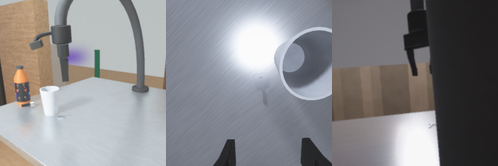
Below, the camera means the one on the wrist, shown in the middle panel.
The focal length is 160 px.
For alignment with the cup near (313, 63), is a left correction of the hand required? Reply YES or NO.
NO

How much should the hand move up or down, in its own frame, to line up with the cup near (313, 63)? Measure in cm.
6 cm up relative to the gripper axis.

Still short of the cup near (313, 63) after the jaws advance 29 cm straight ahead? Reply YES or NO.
NO

